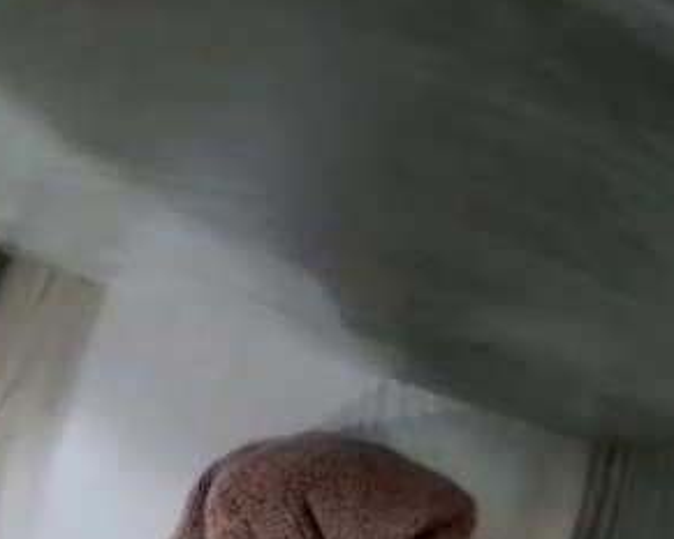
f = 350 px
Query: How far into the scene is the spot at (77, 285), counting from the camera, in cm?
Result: 13.3 centimetres
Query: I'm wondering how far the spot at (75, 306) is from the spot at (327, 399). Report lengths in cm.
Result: 11.4 centimetres
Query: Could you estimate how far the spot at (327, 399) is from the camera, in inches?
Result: 4.4 inches
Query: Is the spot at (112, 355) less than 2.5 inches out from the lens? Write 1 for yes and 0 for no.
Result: 0
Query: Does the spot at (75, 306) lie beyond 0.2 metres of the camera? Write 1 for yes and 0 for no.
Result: 0
